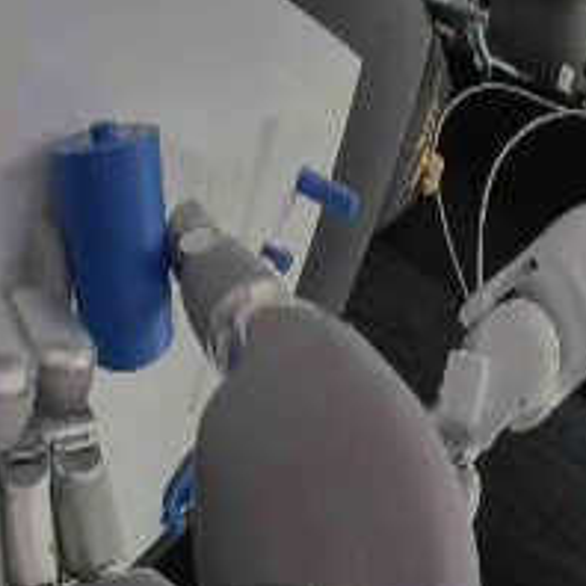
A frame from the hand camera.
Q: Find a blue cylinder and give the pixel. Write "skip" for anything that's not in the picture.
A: (116, 247)
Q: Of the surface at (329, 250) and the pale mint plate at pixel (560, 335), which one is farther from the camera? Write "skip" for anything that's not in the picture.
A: skip
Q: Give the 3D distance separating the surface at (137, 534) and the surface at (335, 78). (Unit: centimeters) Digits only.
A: 34.1
